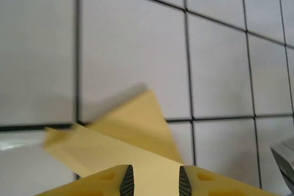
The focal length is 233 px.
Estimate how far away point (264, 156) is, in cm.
26.3
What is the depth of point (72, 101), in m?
0.142
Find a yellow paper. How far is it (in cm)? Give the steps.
Position in the image: (137, 131)
Edges: (133, 145), (153, 92)
Size in pixels = √((153 - 133)² + (145 - 92)²) = 57 px
Real size ≈ 4.2 cm
Depth = focal length × real size / size in pixels = 233 × 4.2 / 57 = 17.2 cm
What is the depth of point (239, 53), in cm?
25.7
